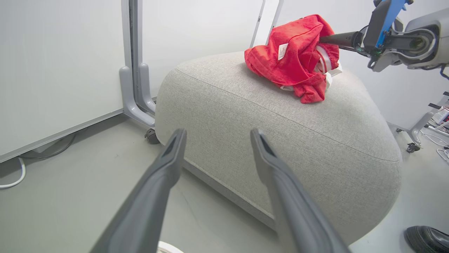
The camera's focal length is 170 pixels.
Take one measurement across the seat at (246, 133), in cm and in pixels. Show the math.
Actual size ≈ 53.1 cm
Opposite edges: (155, 112), (401, 170)
Size in pixels = √((401 - 155)² + (170 - 112)²) = 253 px
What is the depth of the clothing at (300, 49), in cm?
33.8
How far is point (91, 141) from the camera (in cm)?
59.9
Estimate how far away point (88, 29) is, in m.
0.454
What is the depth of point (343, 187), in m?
0.278
